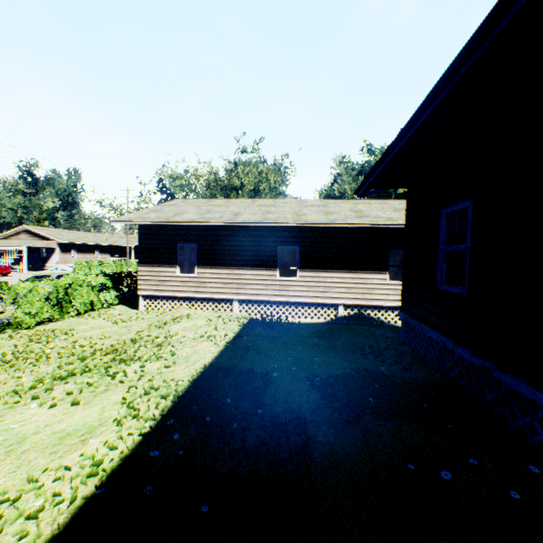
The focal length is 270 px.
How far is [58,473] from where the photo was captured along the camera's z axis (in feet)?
8.95

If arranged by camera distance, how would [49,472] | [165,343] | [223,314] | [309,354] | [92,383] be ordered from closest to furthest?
[49,472] → [92,383] → [309,354] → [165,343] → [223,314]

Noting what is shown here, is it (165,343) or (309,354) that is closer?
(309,354)

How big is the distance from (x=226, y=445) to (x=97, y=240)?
55.0m

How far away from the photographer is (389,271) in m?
21.9

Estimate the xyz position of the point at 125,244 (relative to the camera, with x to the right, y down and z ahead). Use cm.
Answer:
(-2650, -484, 4916)

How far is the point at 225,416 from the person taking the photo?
12.4 ft

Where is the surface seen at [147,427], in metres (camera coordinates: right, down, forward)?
(-1.60, 2.00, 3.50)

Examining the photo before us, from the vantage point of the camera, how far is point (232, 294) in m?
13.2

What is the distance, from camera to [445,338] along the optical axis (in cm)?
506

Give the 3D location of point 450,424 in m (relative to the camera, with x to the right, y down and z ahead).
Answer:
(2.46, 2.10, 3.72)

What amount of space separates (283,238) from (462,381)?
922 centimetres

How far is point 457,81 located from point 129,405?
18.7 feet

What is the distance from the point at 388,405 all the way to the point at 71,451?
13.7 feet

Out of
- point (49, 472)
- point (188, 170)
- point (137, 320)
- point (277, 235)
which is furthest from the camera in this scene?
point (188, 170)

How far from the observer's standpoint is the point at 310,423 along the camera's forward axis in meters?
3.66

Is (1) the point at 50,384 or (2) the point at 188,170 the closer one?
(1) the point at 50,384

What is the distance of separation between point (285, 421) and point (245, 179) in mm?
28269

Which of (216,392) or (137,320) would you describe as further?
(137,320)

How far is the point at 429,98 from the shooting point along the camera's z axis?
3240 millimetres

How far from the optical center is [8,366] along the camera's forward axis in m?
6.33

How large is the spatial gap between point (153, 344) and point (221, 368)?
2294 mm

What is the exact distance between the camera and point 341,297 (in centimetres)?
1262
